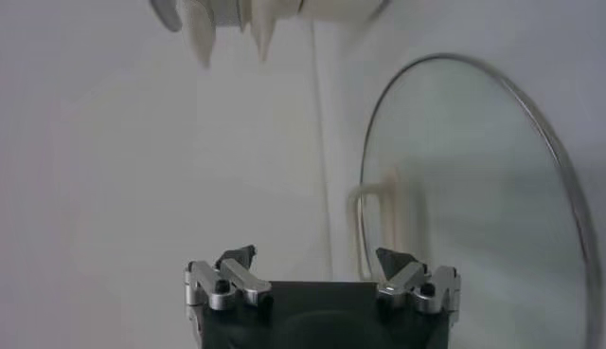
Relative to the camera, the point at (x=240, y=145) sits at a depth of 24 inches.
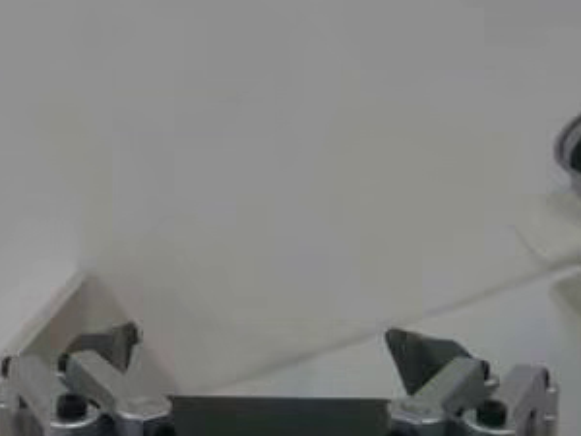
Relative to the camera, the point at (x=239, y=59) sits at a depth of 27 inches.
